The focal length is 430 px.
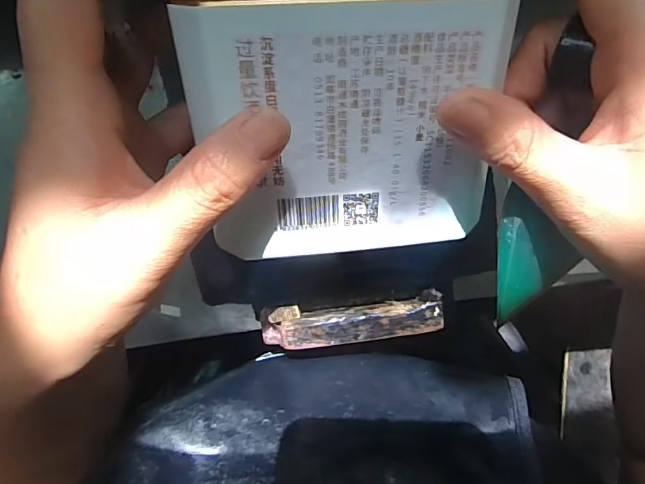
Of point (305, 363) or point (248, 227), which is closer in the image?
point (248, 227)

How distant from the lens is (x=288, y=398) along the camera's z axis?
0.237 m

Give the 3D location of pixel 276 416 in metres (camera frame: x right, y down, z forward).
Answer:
(-0.024, 0.091, 0.226)

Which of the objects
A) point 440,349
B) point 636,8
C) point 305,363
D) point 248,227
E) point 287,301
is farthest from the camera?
point 440,349

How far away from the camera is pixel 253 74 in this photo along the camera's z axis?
0.134 meters

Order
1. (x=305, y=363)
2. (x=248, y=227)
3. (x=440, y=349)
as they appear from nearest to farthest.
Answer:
(x=248, y=227)
(x=305, y=363)
(x=440, y=349)

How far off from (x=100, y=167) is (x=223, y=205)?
36 millimetres

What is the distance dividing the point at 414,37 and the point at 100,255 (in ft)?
0.378

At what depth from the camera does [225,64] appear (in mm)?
131

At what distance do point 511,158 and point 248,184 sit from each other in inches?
3.20

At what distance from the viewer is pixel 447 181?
0.161 metres

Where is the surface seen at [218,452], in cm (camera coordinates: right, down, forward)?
(-5.0, 10.1, 21.0)

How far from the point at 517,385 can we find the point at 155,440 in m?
0.189

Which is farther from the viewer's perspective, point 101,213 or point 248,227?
point 248,227

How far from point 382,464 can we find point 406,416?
31 mm

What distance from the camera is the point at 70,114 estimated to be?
11.9 cm

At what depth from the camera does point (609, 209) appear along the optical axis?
0.132 meters

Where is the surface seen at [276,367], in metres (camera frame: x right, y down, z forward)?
(-0.027, 0.074, 0.257)

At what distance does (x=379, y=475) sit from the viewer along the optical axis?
0.647 feet

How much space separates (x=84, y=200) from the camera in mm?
125

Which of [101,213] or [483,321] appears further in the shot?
[483,321]

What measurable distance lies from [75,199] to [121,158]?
0.017 metres

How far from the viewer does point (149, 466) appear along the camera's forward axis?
18.8cm
